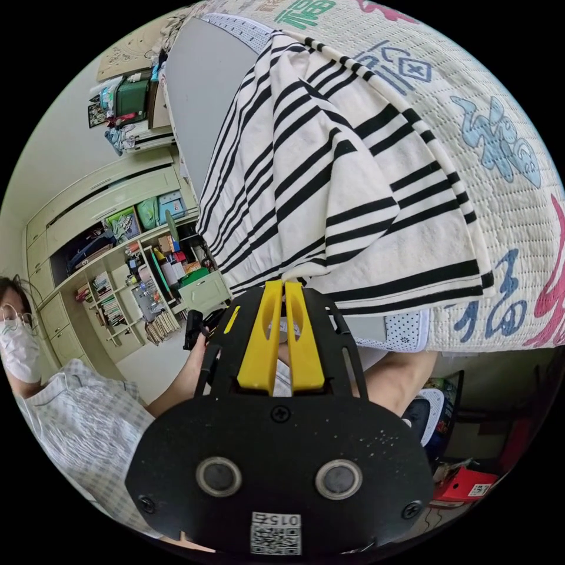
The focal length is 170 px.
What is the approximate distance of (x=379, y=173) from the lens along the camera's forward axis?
0.12 meters

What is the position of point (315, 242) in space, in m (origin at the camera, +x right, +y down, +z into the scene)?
(0.040, -0.060, 0.212)

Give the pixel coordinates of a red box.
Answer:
(465, 485)

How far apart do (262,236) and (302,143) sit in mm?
175

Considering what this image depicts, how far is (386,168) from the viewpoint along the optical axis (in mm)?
114

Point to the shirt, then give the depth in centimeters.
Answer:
(329, 182), 15.6 centimeters

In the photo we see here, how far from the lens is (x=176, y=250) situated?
1.99 meters

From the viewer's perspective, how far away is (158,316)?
5.918 ft

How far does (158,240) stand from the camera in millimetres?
1871

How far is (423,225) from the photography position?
0.384 ft

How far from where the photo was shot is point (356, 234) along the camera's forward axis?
0.500 ft

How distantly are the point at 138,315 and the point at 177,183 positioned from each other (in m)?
2.07

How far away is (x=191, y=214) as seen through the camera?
1963 mm

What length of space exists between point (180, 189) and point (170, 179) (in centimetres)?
22.0

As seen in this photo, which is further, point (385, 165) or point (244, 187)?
point (244, 187)

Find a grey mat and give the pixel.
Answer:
(200, 99)

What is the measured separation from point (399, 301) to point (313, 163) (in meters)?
0.19

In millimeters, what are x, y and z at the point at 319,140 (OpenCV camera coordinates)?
(38, -162, 136)

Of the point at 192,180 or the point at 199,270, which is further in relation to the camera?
the point at 199,270

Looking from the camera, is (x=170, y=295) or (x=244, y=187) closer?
(x=244, y=187)
